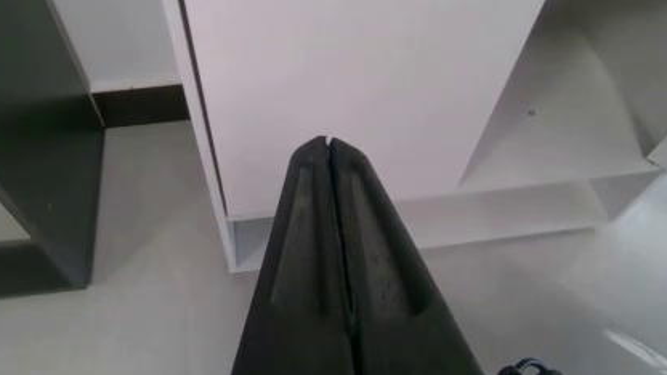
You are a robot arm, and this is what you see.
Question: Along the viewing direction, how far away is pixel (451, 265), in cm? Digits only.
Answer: 57.2

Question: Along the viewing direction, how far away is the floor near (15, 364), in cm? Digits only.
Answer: 47.1

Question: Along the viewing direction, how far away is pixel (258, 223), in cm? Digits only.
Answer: 55.5

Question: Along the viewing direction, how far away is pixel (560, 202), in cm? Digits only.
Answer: 59.5

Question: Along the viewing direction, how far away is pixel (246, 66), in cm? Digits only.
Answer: 29.9

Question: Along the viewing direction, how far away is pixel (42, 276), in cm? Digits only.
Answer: 48.5

